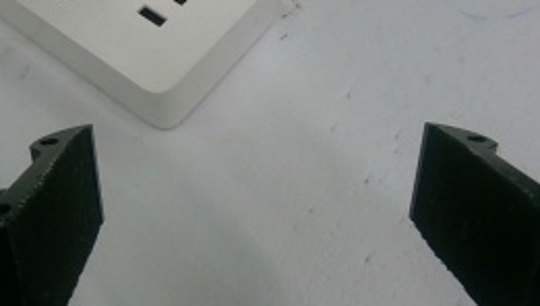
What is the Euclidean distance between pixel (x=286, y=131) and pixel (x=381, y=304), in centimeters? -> 8.0 centimeters
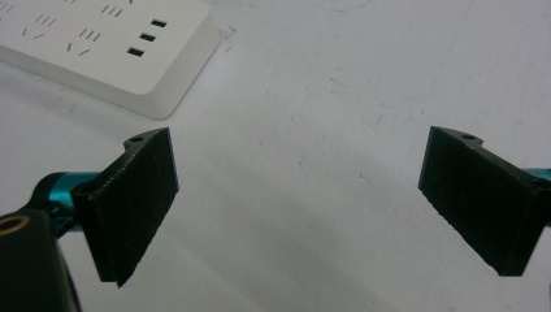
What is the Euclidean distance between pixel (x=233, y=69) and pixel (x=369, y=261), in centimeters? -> 15.9 centimeters
